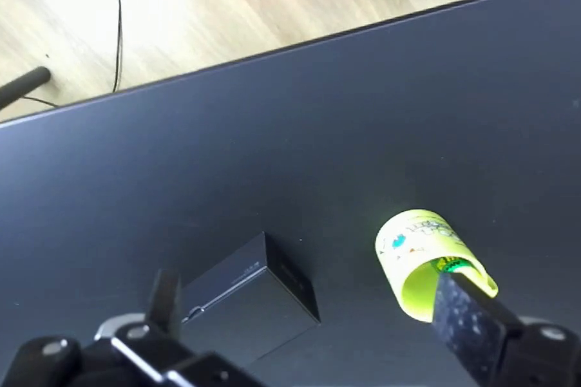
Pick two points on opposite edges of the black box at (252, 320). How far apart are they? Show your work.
Real size ≈ 11.9 cm
Endpoints: (214, 266), (273, 350)
Apparent size = sqrt((273 - 214)^2 + (350 - 266)^2) = 103 px
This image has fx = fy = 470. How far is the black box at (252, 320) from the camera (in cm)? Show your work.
Distance = focal length * real size / apparent size = 470 * 11.9 / 103 = 54.3 cm
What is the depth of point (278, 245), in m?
0.571
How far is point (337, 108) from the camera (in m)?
0.489
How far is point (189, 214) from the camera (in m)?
0.555
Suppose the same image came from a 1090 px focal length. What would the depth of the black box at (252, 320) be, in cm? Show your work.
Distance = focal length * real size / apparent size = 1090 * 11.9 / 103 = 125.9 cm
